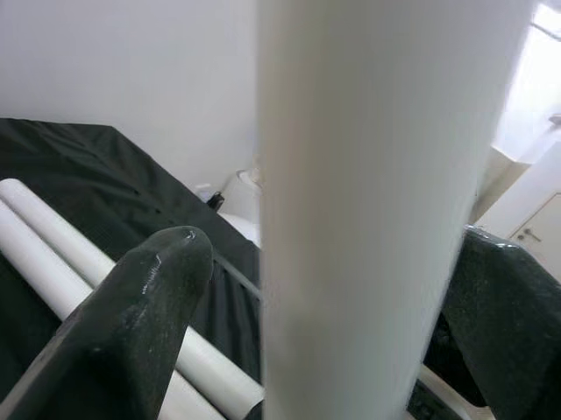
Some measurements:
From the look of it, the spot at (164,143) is 0.78 m from the camera.
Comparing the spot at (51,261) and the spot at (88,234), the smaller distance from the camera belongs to the spot at (51,261).
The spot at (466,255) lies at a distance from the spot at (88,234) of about 0.43 m.
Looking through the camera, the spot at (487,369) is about 0.07 m away.
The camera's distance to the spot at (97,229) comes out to 0.43 m.
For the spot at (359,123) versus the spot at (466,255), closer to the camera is the spot at (359,123).
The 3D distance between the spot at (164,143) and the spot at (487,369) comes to 0.79 m.
